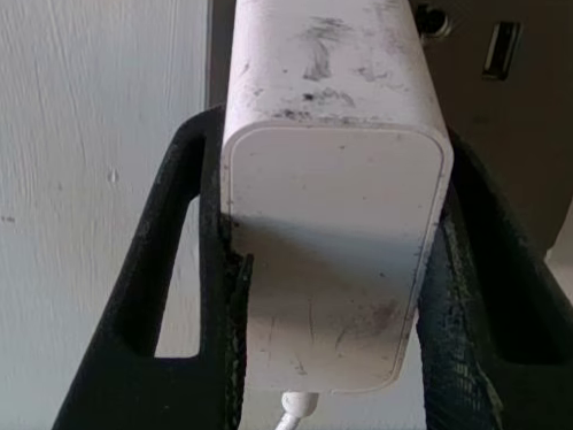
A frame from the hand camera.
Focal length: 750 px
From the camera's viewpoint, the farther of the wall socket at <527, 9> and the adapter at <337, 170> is the wall socket.
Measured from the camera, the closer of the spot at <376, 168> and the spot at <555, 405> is the spot at <555, 405>.
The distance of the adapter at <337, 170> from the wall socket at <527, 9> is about 7.1 cm.
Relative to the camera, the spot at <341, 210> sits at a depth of 10.3 cm.
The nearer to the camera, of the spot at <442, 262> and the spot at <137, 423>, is the spot at <137, 423>.
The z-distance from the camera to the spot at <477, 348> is 8.4 cm.
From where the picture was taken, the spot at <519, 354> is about 9.2 cm away.
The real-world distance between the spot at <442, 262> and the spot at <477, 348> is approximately 1.8 cm.
